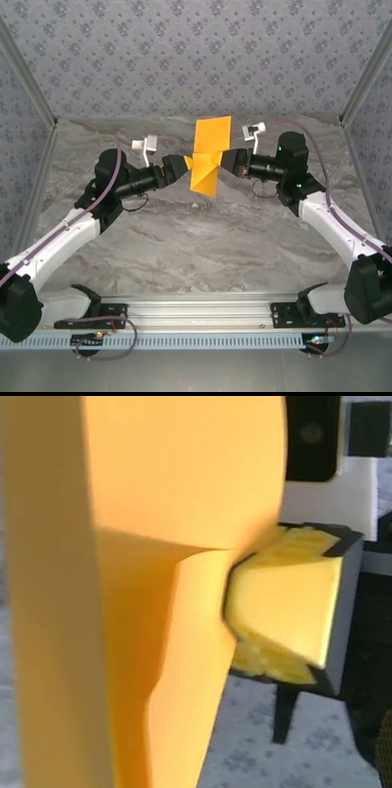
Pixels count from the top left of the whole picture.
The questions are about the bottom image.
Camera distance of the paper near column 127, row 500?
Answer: 4.6 in
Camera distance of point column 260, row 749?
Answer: 30.8 in
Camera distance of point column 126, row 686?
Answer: 4.6 in
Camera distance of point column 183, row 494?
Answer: 5.2 in
